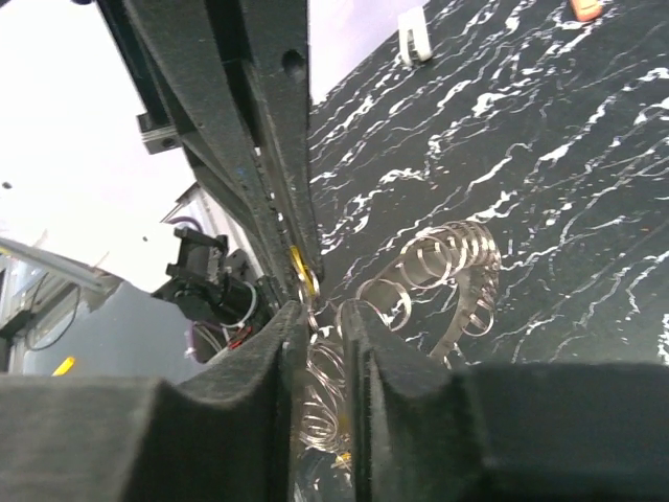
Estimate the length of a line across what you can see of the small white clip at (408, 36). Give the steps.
Physical size: about 4.1 cm
Edges: (399, 39), (426, 33)
Size in pixels = sqrt((426 - 399)^2 + (39 - 33)^2) = 28 px
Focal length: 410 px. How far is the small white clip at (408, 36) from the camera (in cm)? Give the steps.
Distance from the camera = focal length * physical size / size in pixels = 410 * 4.1 / 28 = 60.0 cm
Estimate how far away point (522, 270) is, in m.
0.40
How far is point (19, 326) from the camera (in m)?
0.87
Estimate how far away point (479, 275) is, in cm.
41.3
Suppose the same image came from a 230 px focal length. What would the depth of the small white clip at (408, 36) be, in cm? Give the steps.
Distance from the camera = focal length * physical size / size in pixels = 230 * 4.1 / 28 = 33.7 cm
